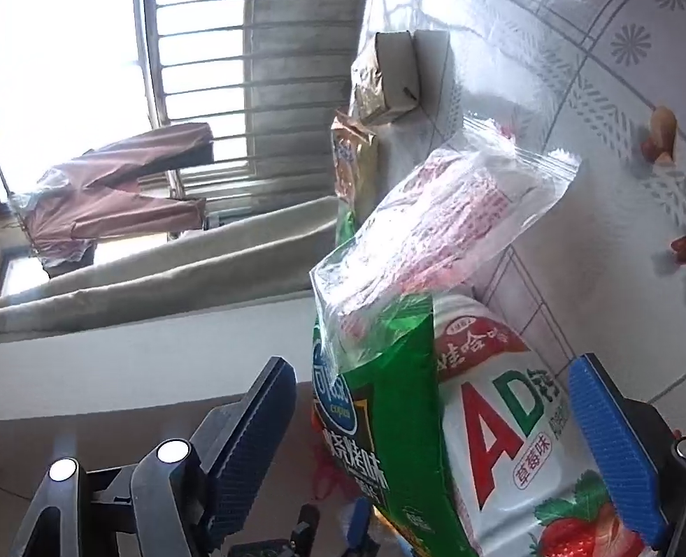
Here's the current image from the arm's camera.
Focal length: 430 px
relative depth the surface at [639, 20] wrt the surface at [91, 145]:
-1.84 m
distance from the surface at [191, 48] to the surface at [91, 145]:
0.77 m
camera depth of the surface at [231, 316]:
1.29 m
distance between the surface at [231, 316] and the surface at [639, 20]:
1.28 m
